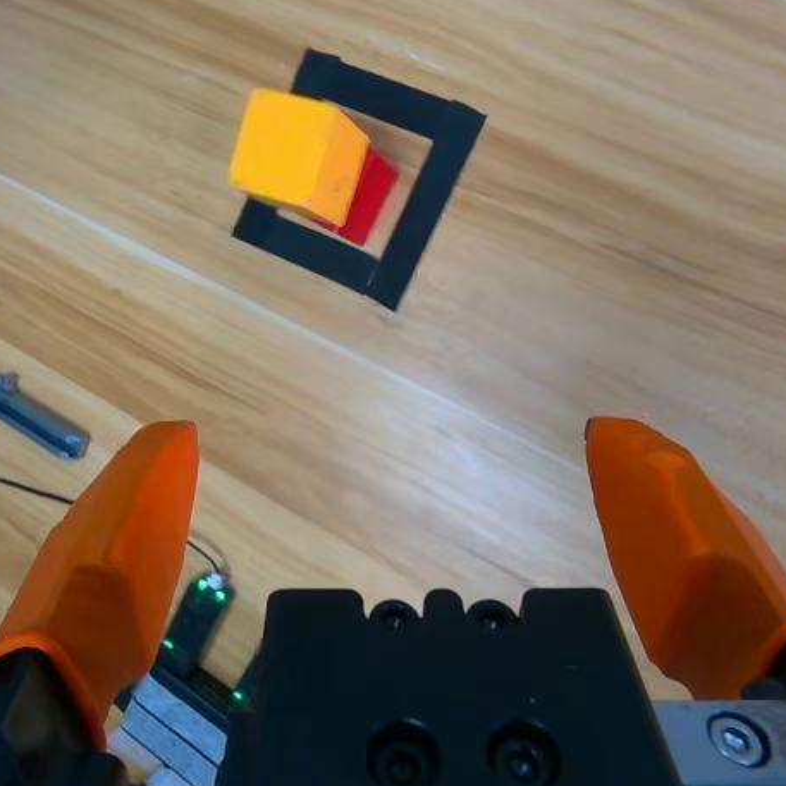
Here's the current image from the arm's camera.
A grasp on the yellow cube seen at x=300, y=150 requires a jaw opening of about 5 centimeters.
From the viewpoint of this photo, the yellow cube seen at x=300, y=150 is 26 centimeters away.
